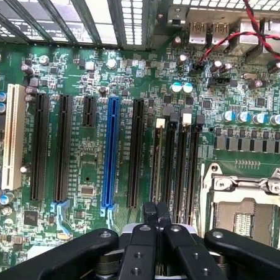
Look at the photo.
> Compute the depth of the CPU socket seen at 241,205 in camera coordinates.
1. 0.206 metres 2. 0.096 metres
1. 0.206 metres
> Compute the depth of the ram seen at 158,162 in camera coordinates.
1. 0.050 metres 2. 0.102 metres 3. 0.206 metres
3. 0.206 metres
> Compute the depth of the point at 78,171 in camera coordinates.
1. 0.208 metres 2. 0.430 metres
1. 0.208 metres
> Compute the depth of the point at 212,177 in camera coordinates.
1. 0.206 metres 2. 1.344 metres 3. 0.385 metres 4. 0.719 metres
1. 0.206 metres
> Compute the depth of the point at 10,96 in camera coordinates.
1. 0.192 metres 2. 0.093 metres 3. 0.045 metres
1. 0.192 metres
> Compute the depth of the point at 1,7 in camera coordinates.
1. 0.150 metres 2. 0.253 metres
1. 0.150 metres
